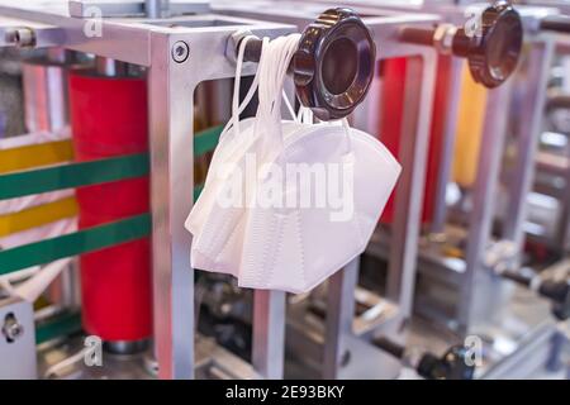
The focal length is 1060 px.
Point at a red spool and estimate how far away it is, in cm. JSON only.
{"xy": [110, 203], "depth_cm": 81.7}
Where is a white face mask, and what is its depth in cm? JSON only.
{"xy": [288, 193], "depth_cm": 68.2}
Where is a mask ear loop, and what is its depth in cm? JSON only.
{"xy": [237, 84], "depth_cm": 68.9}
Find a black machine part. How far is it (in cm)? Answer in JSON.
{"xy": [331, 63], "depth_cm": 67.7}
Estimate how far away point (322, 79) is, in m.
0.664
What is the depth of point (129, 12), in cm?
77.0
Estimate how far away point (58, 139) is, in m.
0.830
